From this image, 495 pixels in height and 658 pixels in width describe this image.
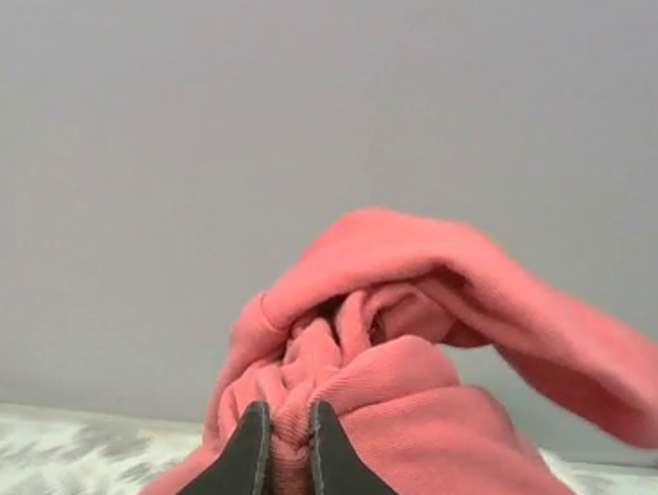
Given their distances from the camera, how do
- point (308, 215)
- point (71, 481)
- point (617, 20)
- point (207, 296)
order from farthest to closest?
point (71, 481)
point (207, 296)
point (308, 215)
point (617, 20)

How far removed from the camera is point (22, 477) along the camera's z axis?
67.4cm

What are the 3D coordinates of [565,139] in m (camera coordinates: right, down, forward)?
(0.156, -0.070, 0.484)

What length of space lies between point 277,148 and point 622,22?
9.17 inches

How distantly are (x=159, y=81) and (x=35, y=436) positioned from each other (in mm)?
426

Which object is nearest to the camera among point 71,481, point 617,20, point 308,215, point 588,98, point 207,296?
point 617,20

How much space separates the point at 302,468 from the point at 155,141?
17.40 inches

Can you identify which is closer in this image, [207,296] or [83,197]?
[83,197]

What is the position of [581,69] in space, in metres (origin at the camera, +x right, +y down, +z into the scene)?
(0.154, -0.108, 0.453)

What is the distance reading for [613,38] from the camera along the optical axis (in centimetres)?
43.8

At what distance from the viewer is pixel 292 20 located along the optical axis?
45.9 centimetres

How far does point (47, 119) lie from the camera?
52.9 cm

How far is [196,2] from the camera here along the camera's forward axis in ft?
1.509

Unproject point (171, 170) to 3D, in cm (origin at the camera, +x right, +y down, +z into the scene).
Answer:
(-12.0, -5.8, 54.2)

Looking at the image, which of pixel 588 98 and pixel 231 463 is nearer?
pixel 231 463

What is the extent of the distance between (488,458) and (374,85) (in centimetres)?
37.0

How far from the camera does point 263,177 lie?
53.6 centimetres

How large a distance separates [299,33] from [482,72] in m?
0.118

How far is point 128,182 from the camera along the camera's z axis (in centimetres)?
55.5

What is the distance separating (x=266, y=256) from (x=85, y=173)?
0.157 meters

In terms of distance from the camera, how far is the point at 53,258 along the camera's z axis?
619 millimetres

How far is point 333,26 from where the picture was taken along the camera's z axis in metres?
0.458

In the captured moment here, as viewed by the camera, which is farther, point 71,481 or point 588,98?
point 71,481
